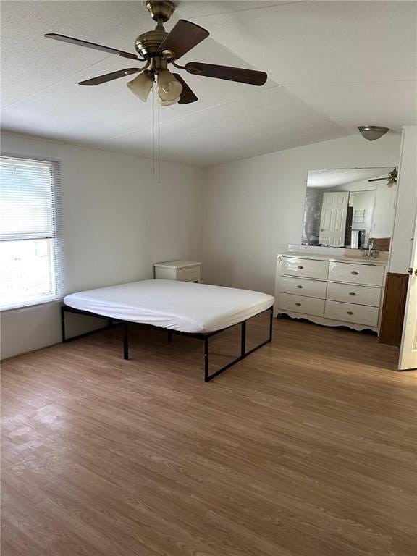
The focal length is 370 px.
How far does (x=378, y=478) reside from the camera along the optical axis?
2125mm

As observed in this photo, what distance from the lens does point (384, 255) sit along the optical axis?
4.77 meters

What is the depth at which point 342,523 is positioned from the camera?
5.93ft

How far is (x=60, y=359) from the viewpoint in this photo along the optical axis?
3725 millimetres

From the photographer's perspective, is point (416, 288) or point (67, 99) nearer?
point (67, 99)

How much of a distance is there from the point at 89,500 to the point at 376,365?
2921 millimetres

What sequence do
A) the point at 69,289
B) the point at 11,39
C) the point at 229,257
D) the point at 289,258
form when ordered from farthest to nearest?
the point at 229,257, the point at 289,258, the point at 69,289, the point at 11,39

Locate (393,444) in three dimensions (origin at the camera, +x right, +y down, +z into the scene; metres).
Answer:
(1.20, 1.08, 2.42)

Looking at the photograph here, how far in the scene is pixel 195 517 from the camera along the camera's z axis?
5.98ft

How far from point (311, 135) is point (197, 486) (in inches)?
164

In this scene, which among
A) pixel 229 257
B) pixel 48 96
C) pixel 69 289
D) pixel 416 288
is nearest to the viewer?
pixel 48 96

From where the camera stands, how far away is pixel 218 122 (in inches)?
150

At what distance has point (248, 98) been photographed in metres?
3.18

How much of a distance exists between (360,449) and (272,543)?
97 cm

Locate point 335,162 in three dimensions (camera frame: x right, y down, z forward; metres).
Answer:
(1.71, -1.55, 5.04)

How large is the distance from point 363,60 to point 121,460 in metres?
2.83

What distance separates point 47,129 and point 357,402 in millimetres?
3611

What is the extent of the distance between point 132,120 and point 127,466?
288cm

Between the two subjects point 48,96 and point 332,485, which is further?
point 48,96

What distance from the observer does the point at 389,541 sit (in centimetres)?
171

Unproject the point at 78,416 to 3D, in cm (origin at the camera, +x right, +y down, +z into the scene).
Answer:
(-93, 99, 269)

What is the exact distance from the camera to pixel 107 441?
240cm
